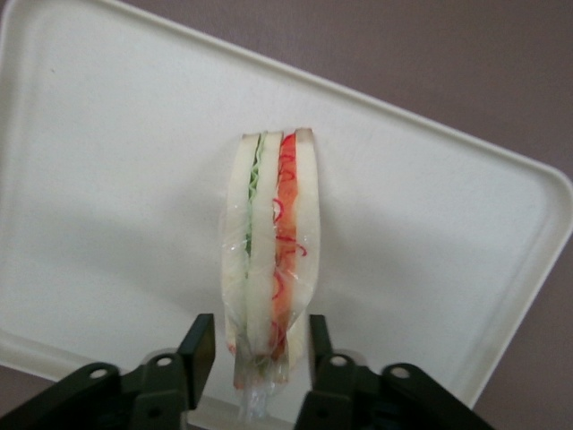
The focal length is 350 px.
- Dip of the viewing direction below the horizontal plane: 78°
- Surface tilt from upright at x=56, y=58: 89°
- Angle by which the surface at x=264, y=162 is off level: 60°
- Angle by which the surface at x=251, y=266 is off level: 35°
